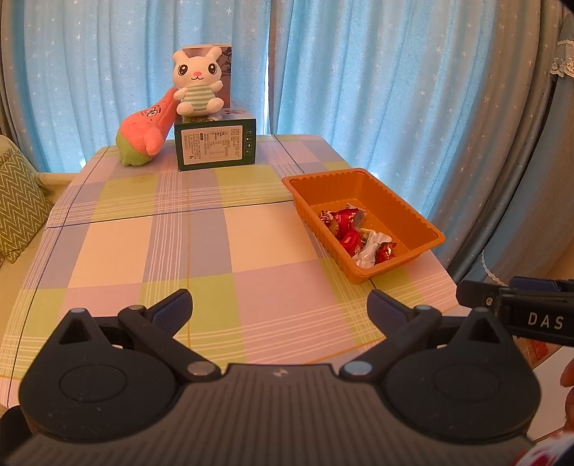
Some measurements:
3D dist the spot at pixel (173, 217) to the spot at pixel (188, 323)	243 mm
the spot at pixel (173, 217) depth from viewpoint	500 mm
Distance (the spot at pixel (278, 295), the spot at pixel (353, 71))	817 mm
the spot at pixel (113, 140) camera depth	939 mm
the spot at pixel (156, 180) range from camera	599 mm
range the spot at pixel (156, 180) to the spot at pixel (113, 140)	588 mm
the spot at pixel (353, 71) vs the spot at pixel (278, 295) nearer	The spot at pixel (278, 295)
the spot at pixel (188, 323)/the spot at pixel (404, 40) farther from lens	The spot at pixel (404, 40)
